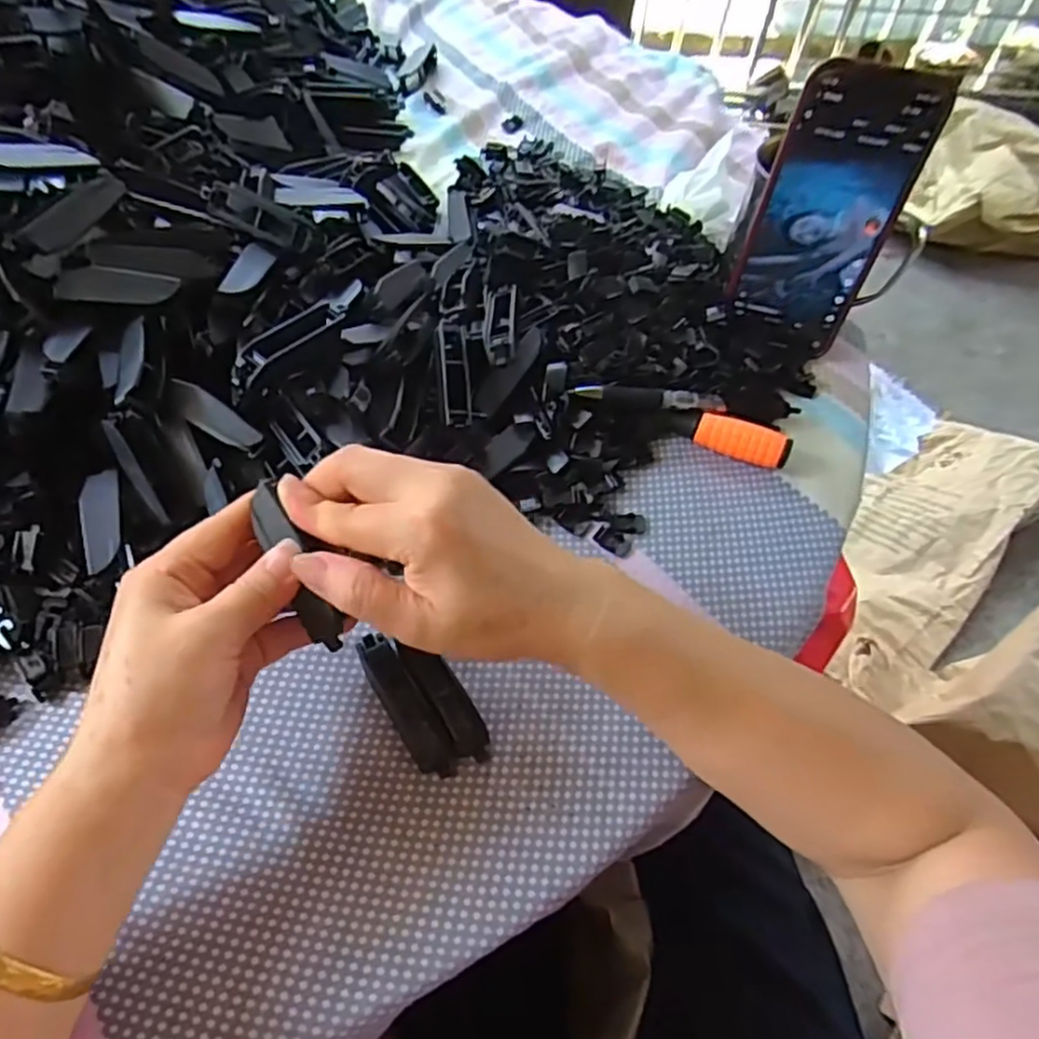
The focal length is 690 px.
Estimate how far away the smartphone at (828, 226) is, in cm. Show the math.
Edge pixels: (934, 73), (805, 355)
True span across the line of sight ≈ 18.5 cm
Span in pixels = √((934 − 805)² + (355 − 73)²) = 310 px
Depth = focal length × true span ÷ span in pixels = 690 × 18.5 ÷ 310 = 41.2 cm
